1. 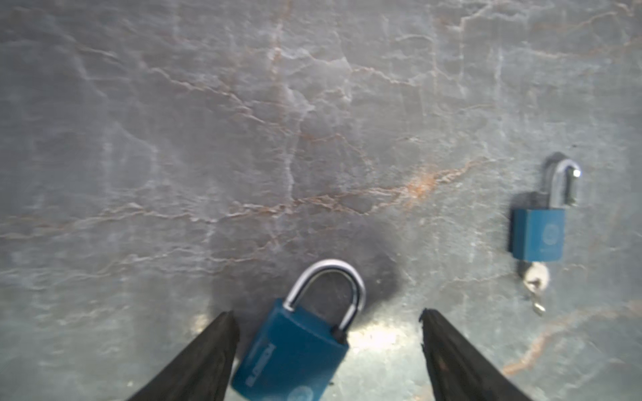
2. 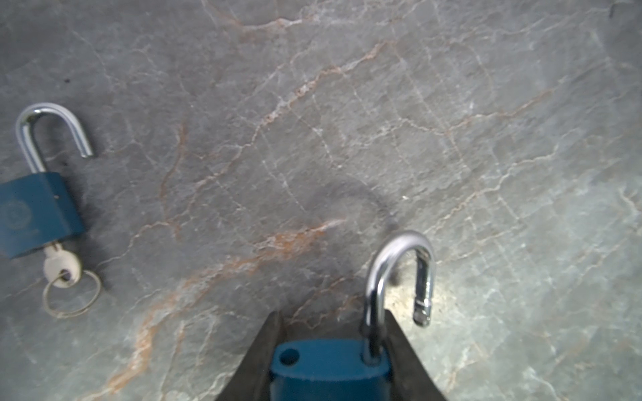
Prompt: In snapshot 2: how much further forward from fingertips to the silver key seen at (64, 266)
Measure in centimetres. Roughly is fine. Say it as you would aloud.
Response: One centimetre.

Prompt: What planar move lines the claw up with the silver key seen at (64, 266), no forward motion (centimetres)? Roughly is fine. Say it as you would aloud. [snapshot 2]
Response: Ten centimetres to the left, two centimetres up.

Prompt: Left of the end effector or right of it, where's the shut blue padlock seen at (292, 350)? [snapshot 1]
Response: Left.

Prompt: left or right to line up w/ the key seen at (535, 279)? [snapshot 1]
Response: Right.

